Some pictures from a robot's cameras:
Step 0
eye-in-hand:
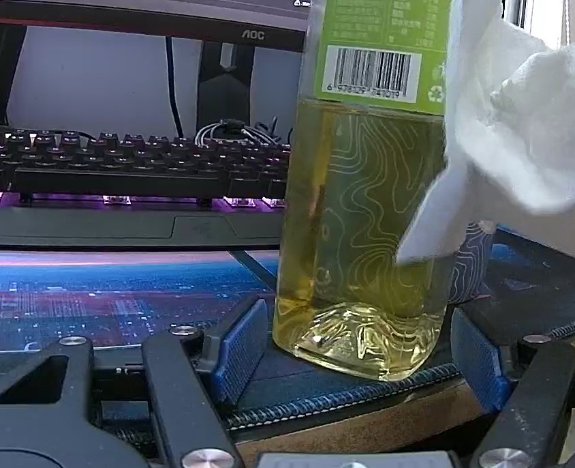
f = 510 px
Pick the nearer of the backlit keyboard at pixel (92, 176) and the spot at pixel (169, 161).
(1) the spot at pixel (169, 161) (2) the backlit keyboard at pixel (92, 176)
(2) the backlit keyboard at pixel (92, 176)
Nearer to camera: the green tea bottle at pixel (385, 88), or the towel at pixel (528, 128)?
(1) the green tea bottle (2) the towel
(2) the towel
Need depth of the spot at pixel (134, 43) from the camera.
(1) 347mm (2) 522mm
(2) 522mm
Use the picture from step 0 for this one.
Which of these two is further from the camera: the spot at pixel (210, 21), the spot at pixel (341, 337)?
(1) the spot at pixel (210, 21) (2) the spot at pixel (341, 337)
(1) the spot at pixel (210, 21)
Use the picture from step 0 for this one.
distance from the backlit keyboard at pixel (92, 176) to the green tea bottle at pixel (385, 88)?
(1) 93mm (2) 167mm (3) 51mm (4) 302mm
(2) 167mm
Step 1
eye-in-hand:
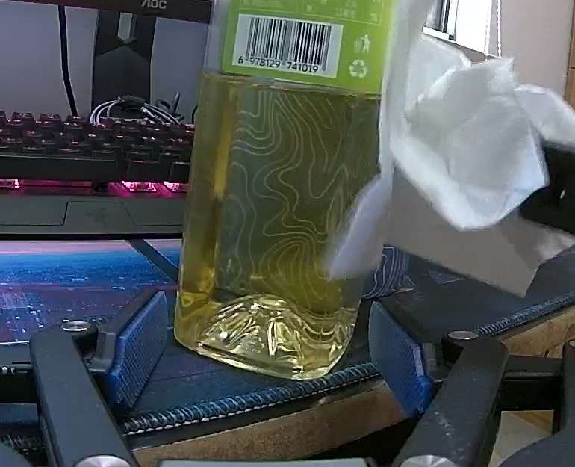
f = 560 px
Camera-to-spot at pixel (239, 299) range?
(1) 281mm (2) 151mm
(2) 151mm
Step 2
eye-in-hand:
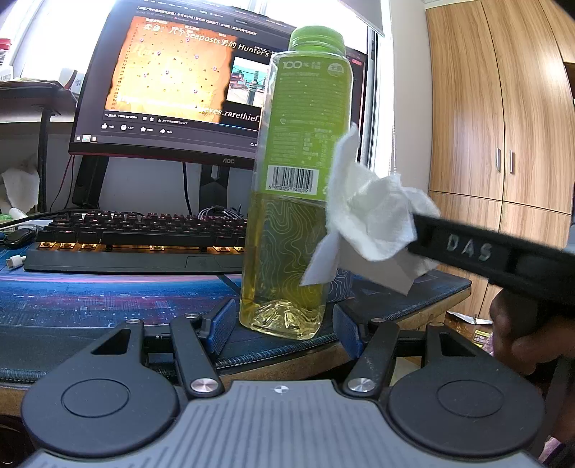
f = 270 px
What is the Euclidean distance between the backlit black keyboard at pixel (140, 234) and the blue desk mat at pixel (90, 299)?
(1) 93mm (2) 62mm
(1) 93mm
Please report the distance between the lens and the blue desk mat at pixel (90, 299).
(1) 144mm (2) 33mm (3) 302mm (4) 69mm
(1) 144mm
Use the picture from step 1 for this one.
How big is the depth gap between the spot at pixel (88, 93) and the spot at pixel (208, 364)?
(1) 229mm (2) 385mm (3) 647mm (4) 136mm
(2) 385mm
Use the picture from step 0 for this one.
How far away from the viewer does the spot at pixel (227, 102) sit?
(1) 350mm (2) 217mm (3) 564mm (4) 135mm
(3) 564mm
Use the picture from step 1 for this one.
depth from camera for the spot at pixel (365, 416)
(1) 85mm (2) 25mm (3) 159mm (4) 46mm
(3) 159mm
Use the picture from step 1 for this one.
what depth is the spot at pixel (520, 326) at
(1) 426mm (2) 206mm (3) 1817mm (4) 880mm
(2) 206mm
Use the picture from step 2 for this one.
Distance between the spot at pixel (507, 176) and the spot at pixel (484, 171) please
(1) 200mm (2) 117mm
(2) 117mm
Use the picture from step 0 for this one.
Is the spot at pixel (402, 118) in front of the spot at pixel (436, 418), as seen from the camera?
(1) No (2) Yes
(2) Yes
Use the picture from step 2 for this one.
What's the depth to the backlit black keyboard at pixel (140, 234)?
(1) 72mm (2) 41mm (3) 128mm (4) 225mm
(4) 225mm
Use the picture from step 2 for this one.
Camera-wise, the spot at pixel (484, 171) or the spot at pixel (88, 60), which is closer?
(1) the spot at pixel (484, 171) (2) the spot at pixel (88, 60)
(2) the spot at pixel (88, 60)
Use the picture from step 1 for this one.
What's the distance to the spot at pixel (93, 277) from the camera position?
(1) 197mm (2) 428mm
(1) 197mm
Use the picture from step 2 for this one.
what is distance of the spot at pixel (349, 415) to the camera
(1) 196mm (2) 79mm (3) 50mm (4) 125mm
(3) 50mm
